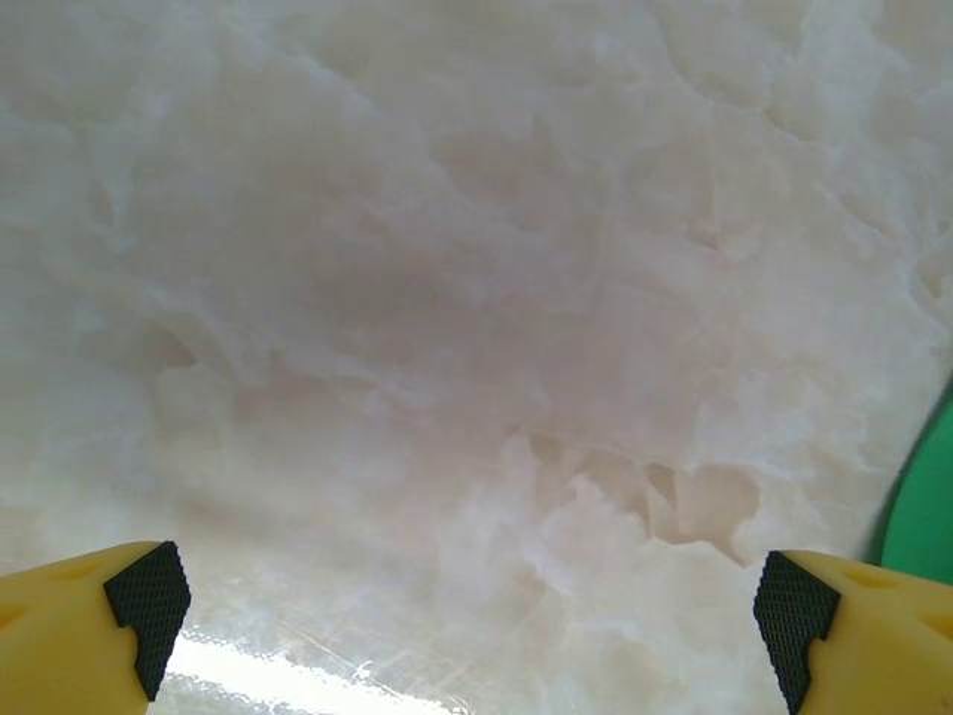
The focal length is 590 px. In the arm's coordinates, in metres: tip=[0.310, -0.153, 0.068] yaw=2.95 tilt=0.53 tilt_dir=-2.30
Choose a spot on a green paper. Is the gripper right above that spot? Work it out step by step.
Green paper: at (928, 508)
Where the gripper would land: (405, 496)
Gap right in the picture ≈ 0.165 m
Gap up in the picture ≈ -0.011 m
Picture right, in the arm's axes = (cos(yaw), sin(yaw)) = (cos(2.95), sin(2.95)) = (-0.982, 0.190)
Picture up, in the arm's axes = (-sin(yaw), cos(yaw)) = (-0.190, -0.982)
Move = gap right × picture right + gap up × picture up = 0.165 × (-0.982, 0.190) + (-0.011) × (-0.190, -0.982) = (-0.160, 0.042) m
Target = tip + move = (0.310, -0.153) + (-0.160, 0.042) = (0.150, -0.111) m
Distance to move = √((-0.160)² + 0.042²) = 0.165 m
Lined up (within 0.02 m)? 0.165 ≥ 0.02, so no
